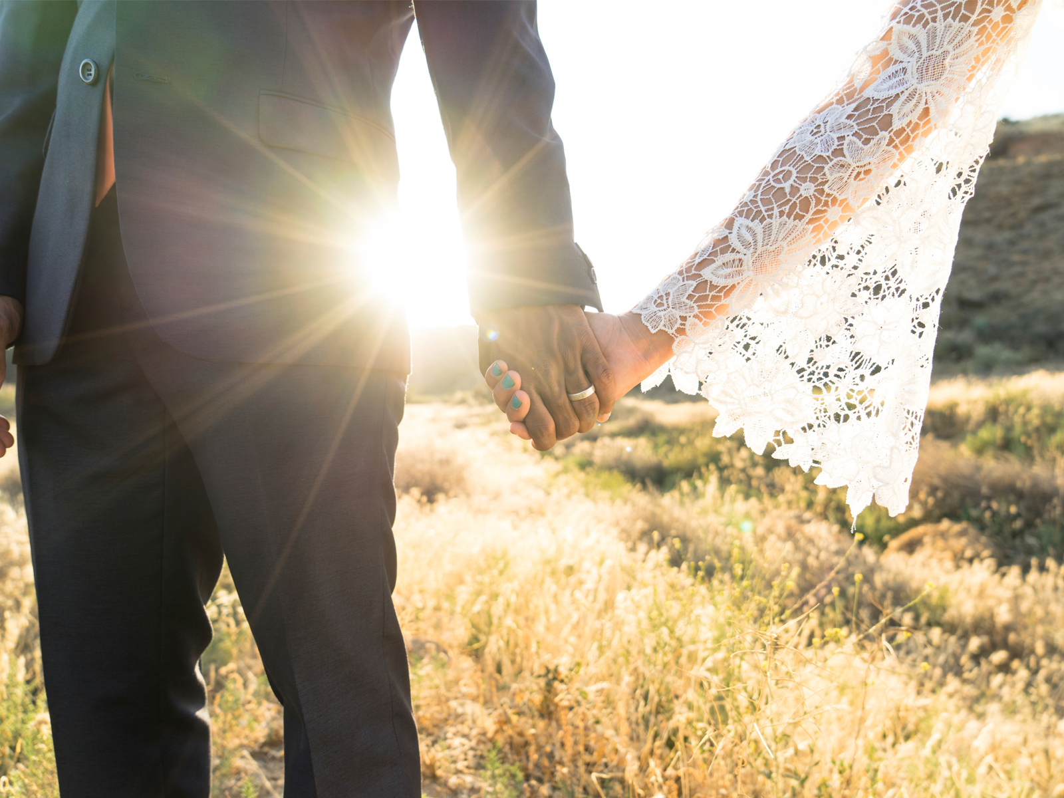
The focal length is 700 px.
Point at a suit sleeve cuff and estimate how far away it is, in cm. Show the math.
Pixel: (533, 280)
Edges: (469, 284), (596, 276)
Size in pixels = √((596 - 469)² + (284 - 276)²) = 127 px
True size ≈ 13.0 cm
Distance from the camera = focal length · true size / size in pixels = 700 · 13.0 / 127 = 71.7 cm
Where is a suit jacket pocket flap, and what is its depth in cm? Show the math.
Pixel: (327, 133)
Edges: (259, 108), (398, 159)
Size in pixels = √((398 - 259)² + (159 - 108)²) = 148 px
True size ≈ 14.5 cm
Distance from the camera = focal length · true size / size in pixels = 700 · 14.5 / 148 = 68.6 cm
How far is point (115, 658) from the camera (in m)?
0.771
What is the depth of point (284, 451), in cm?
64.8
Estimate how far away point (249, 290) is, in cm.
65.8
